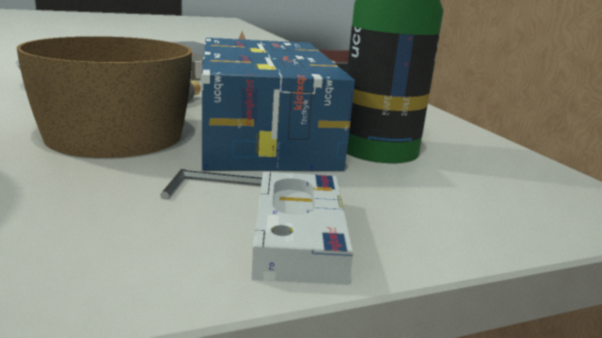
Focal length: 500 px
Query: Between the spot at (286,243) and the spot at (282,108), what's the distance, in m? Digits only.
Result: 0.114
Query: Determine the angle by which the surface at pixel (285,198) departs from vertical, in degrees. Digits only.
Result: 90
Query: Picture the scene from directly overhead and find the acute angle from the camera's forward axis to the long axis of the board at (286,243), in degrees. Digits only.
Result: 3
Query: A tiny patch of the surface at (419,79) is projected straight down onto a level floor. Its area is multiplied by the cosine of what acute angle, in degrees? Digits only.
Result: 90
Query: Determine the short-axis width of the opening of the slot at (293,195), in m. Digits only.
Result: 0.019
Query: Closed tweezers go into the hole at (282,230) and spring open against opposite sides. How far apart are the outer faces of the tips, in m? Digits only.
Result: 0.009
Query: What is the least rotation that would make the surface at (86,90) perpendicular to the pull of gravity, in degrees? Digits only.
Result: 85
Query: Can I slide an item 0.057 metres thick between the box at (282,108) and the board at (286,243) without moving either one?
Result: no
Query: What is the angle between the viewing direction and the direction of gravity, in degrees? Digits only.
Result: 68
